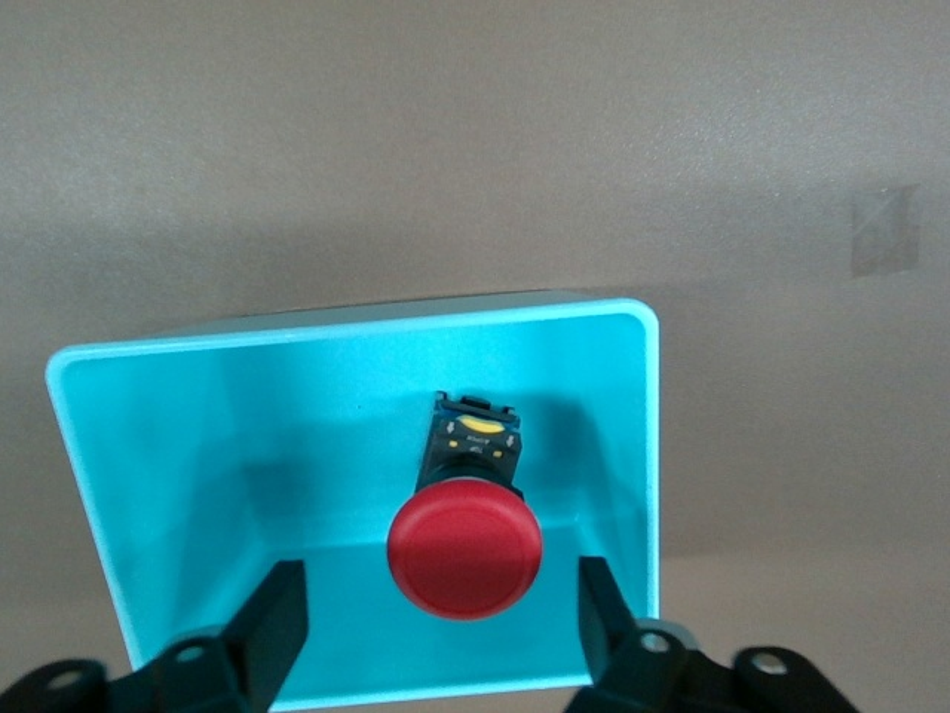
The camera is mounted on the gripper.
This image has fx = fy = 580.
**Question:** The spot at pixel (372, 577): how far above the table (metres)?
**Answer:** 0.020

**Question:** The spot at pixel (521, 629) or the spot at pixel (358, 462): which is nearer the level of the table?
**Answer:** spot at pixel (358, 462)

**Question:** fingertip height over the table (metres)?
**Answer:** 0.056

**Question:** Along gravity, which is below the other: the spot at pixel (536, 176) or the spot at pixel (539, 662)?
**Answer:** spot at pixel (536, 176)

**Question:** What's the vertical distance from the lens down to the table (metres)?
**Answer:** 0.199

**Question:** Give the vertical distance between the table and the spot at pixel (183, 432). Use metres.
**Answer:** 0.031

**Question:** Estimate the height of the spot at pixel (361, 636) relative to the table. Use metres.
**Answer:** 0.047

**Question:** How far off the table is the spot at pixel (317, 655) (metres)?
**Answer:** 0.053

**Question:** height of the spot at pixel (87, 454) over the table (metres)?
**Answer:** 0.069

